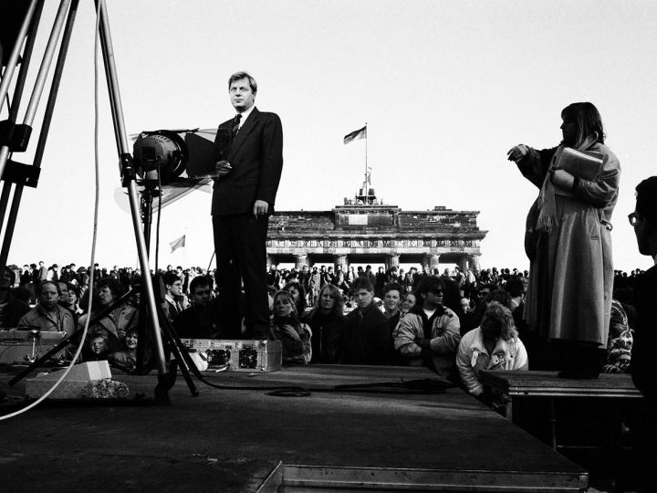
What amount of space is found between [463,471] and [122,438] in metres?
0.89

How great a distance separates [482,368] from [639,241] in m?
2.89

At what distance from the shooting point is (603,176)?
300cm

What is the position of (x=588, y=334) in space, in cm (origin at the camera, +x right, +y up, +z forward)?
(127, -43, 282)

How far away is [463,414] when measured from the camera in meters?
2.08

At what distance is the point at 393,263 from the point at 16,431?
4574 centimetres

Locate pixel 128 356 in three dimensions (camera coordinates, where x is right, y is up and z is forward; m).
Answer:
(-1.69, -0.93, 4.95)

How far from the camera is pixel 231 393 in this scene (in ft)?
8.46

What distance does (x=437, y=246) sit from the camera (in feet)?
151

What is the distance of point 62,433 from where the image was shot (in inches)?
63.9

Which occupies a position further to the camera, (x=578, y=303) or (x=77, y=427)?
(x=578, y=303)

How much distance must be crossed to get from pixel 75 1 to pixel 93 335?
3.90m

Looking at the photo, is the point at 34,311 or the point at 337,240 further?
the point at 337,240

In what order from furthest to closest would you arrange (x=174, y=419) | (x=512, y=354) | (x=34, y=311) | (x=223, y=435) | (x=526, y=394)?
(x=34, y=311)
(x=512, y=354)
(x=526, y=394)
(x=174, y=419)
(x=223, y=435)

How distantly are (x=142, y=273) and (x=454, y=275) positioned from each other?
72.4 ft

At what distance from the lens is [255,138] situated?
4.02 metres

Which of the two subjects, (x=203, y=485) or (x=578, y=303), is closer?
(x=203, y=485)

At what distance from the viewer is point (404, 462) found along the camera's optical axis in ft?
4.33

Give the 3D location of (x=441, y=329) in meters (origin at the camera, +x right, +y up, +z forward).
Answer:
(1.05, -0.77, 5.38)

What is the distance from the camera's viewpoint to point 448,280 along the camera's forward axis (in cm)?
672

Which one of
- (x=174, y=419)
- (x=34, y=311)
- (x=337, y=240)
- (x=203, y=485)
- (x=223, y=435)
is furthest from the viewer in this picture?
(x=337, y=240)

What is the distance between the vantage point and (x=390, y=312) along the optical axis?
6850 millimetres

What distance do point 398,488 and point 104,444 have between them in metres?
0.75
